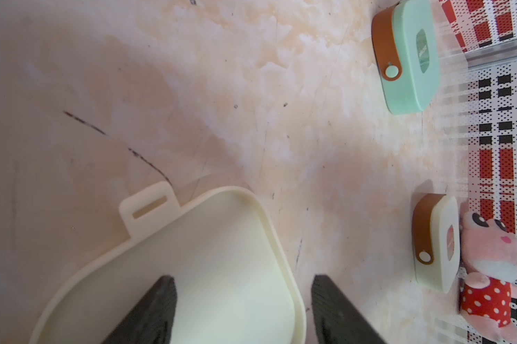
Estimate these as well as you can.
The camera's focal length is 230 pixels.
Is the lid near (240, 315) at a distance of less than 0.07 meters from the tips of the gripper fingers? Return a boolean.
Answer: true
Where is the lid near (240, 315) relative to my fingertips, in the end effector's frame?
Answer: 0.001 meters left, 0.037 meters down, 0.012 meters forward
